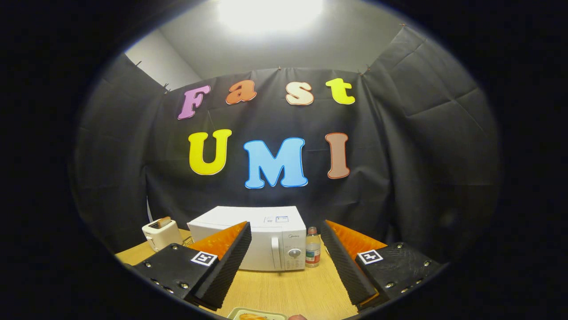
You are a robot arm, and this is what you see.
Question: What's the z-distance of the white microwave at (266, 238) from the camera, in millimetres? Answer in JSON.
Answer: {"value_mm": 374}

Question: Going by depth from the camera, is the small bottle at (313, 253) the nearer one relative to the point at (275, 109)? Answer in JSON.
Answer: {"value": true}

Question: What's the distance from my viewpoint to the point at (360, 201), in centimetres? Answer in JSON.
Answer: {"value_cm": 74.7}

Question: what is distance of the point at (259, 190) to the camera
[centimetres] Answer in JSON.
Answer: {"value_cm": 79.1}

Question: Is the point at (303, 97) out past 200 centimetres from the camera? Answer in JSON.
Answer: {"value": false}

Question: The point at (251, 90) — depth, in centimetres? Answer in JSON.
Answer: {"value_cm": 86.9}

